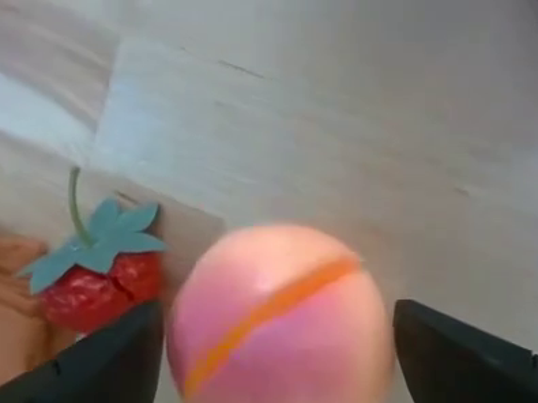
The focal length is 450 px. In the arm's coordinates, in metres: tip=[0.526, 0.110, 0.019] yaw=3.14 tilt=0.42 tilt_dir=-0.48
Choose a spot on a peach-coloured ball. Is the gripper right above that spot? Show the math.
Peach-coloured ball: pixel (294, 390)
Spot straight below the gripper: (292, 319)
Error right in the image ≈ 0.003 m
Error up in the image ≈ -0.013 m
Image right, in the arm's axes = (cos(yaw), sin(yaw)) = (cos(3.14), sin(3.14)) = (-1.000, 0.002)
Image up, in the arm's axes = (-sin(yaw), cos(yaw)) = (-0.002, -1.000)
Move = error right × image right + error up × image up = 0.003 × (-1.000, 0.002) + (-0.013) × (-0.002, -1.000) = (-0.003, 0.013) m
New position = tip + move = (0.526, 0.110) + (-0.003, 0.013) = (0.523, 0.123) m
Length of the move = √((-0.003)² + 0.013²) = 0.013 m
Lined up (within 0.02 m)? 0.013 < 0.02, so yes
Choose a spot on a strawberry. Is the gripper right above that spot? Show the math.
Strawberry: pixel (97, 277)
Spot straight below the gripper: (292, 319)
Error right in the image ≈ -0.056 m
Error up in the image ≈ 0.007 m
Image right, in the arm's axes = (cos(yaw), sin(yaw)) = (cos(3.14), sin(3.14)) = (-1.000, 0.002)
Image up, in the arm's axes = (-sin(yaw), cos(yaw)) = (-0.002, -1.000)
Move = error right × image right + error up × image up = -0.056 × (-1.000, 0.002) + 0.007 × (-0.002, -1.000) = (0.056, -0.007) m
New position = tip + move = (0.526, 0.110) + (0.056, -0.007) = (0.582, 0.103) m
Length of the move = √(0.056² + (-0.007)²) = 0.056 m
Lined up (within 0.02 m)? 0.056 ≥ 0.02, so no
